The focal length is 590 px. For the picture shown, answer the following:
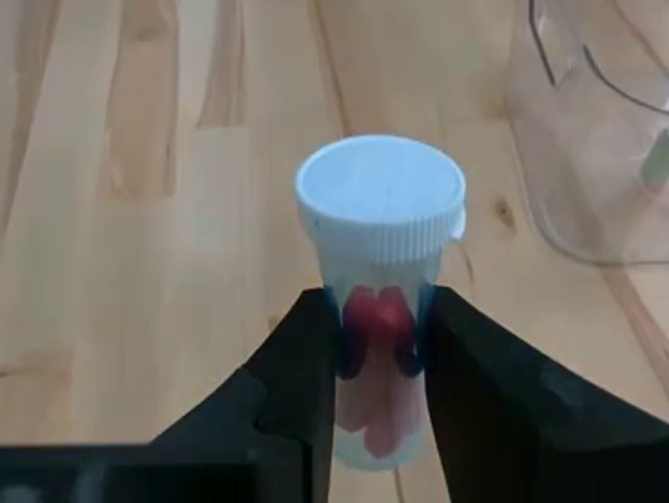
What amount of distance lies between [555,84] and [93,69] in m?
0.285

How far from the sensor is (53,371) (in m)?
0.261

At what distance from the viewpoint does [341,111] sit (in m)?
0.355

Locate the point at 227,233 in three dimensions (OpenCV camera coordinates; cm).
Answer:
(-5.5, -1.0, 30.4)

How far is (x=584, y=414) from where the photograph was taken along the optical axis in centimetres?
6.3

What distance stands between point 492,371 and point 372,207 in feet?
0.089

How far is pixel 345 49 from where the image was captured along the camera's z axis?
39.0cm

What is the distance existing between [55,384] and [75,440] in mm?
28

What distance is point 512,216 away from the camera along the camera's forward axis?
30.9cm

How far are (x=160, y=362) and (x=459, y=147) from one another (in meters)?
0.198

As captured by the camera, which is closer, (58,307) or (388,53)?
(58,307)

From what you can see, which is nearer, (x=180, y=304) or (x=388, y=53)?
(x=180, y=304)

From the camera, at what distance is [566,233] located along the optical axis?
0.303 m

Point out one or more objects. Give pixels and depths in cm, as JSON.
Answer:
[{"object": "bottle", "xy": [378, 296], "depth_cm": 9.0}]

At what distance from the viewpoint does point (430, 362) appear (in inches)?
3.80

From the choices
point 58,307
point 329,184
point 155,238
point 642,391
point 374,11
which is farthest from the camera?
point 374,11

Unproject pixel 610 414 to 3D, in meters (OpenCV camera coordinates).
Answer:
(0.029, 0.017, 0.063)

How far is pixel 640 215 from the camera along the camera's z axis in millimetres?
309
